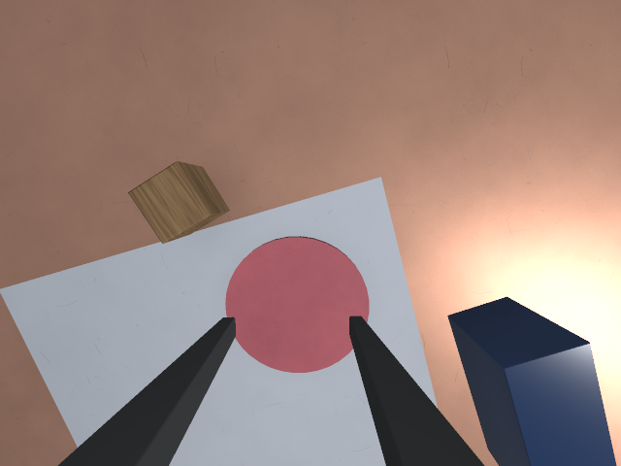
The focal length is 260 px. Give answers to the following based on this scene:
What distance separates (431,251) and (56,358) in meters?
0.27

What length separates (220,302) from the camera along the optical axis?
17.1cm

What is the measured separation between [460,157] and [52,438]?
0.35 metres

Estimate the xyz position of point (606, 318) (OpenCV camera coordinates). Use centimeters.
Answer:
(19.4, 5.6, 16.8)

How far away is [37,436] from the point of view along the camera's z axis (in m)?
0.19

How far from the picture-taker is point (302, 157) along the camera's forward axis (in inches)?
6.14

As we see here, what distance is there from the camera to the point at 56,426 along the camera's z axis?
19.1 centimetres

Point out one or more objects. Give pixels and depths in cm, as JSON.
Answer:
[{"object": "coaster", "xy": [296, 304], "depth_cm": 16.6}, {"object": "block", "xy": [179, 201], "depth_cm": 13.0}]

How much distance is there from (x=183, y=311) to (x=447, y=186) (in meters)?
0.19

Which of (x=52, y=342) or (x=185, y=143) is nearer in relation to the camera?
(x=185, y=143)

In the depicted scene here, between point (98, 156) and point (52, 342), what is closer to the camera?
point (98, 156)

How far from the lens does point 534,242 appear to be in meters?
0.16

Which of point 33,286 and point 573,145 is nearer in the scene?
point 573,145

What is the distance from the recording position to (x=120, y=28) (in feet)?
0.48

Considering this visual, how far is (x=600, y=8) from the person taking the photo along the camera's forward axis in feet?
0.46

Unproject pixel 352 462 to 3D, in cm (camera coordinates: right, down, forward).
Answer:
(3.1, 16.9, 18.9)

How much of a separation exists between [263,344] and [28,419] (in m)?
0.19

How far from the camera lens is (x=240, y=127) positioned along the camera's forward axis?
0.506 feet
